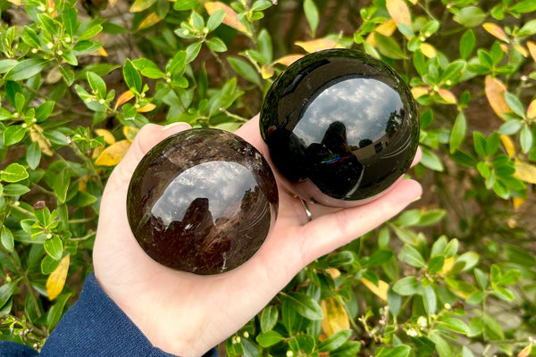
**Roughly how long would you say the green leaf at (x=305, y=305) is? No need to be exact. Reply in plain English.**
That's around 1 inch.

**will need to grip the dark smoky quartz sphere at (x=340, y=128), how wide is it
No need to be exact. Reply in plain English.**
It's about 3 inches across.

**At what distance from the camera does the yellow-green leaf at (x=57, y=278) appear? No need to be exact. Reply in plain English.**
That's 15 inches.

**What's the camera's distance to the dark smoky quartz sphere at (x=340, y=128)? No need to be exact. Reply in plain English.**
Roughly 13 inches from the viewpoint.

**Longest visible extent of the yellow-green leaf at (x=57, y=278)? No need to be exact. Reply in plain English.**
Looks like 1 inch.

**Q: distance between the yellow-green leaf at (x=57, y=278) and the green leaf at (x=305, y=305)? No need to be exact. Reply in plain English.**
I'd say 5 inches.

